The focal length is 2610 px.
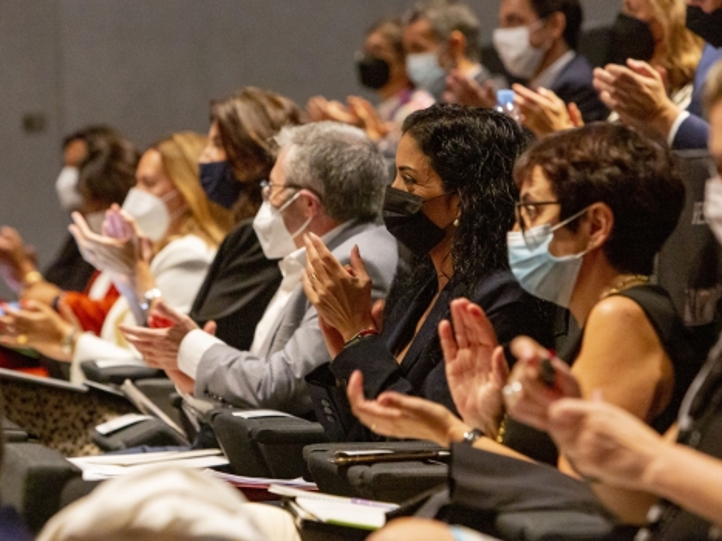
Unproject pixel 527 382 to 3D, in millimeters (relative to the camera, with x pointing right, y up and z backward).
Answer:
(230, -154, -3589)

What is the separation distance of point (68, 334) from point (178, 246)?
0.50 metres

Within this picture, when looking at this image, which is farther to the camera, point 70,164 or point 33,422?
point 70,164

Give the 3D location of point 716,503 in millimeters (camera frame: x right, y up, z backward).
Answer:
(417, -273, -3067)

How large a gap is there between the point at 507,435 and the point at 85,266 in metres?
6.68

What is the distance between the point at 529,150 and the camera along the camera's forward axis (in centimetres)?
460

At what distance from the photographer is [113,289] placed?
31.6 ft

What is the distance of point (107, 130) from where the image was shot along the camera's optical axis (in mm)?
11183

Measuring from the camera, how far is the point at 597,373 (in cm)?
398

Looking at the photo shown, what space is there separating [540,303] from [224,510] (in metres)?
2.26

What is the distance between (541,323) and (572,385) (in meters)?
1.59

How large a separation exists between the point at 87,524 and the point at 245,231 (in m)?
4.68

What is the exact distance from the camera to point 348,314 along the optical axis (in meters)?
5.43

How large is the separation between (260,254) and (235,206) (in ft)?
2.23

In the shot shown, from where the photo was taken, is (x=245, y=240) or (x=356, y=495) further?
(x=245, y=240)

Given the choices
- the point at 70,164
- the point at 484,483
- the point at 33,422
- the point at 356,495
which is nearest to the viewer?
the point at 484,483

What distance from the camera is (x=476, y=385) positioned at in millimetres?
4561

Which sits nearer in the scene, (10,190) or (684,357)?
(684,357)

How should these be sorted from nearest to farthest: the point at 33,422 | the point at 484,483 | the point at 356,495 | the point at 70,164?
the point at 484,483
the point at 356,495
the point at 33,422
the point at 70,164

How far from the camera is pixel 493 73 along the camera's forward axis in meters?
11.7

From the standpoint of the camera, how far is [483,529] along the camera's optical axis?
12.9 ft

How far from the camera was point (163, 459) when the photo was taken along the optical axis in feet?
19.4

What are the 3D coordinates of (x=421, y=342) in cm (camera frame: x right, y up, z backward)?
(13, -15, -541)
